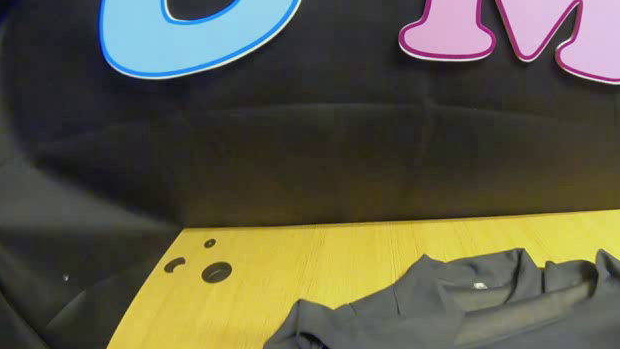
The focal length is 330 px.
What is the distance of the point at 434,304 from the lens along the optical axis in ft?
1.130

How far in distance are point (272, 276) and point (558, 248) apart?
1.549 feet

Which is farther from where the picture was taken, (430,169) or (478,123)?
(430,169)

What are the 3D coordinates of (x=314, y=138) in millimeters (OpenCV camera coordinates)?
(5, -56, 440)

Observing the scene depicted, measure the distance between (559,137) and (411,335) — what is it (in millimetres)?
388

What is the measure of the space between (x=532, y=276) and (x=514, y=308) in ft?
0.254

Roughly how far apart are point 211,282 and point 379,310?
27.5cm

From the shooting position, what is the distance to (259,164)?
0.481 metres

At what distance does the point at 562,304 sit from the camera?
0.265 metres

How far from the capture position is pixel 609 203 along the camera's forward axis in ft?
1.383

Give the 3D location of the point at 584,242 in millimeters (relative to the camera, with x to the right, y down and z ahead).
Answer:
(465, 122, 388)

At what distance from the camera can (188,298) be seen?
0.449m

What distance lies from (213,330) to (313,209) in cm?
27.4

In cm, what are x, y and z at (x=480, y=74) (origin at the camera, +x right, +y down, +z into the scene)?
(19.9, -15.1, 34.2)

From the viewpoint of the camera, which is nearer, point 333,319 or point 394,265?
point 333,319

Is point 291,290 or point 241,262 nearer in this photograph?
point 291,290

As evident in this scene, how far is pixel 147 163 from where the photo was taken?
49.4 centimetres

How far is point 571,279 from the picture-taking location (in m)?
0.316

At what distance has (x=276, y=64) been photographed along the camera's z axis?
37.4 centimetres

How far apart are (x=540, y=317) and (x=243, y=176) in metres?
0.477

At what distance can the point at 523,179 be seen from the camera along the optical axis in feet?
1.415
